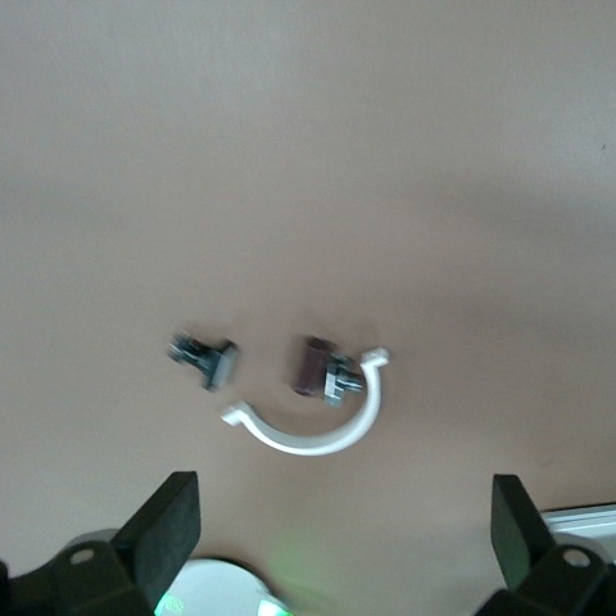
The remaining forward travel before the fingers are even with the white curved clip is 0.41 meters.
